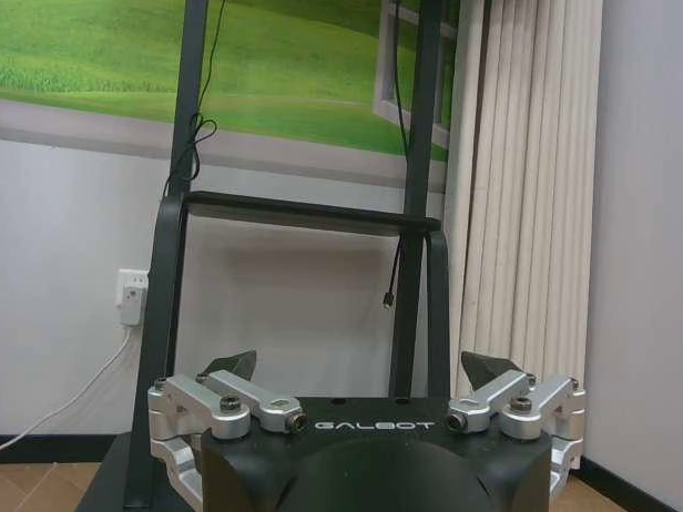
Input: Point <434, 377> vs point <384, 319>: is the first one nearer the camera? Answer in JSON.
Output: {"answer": true}
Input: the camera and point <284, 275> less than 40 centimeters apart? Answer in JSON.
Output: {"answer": false}
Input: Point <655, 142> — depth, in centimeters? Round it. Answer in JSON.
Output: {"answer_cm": 97}
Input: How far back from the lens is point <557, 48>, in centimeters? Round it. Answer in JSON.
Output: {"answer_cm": 106}
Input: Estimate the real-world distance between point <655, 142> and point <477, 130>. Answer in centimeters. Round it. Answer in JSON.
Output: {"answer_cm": 39}
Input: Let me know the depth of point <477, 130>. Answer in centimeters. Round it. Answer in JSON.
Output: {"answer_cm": 103}
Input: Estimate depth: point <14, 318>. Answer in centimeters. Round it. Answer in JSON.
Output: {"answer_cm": 92}
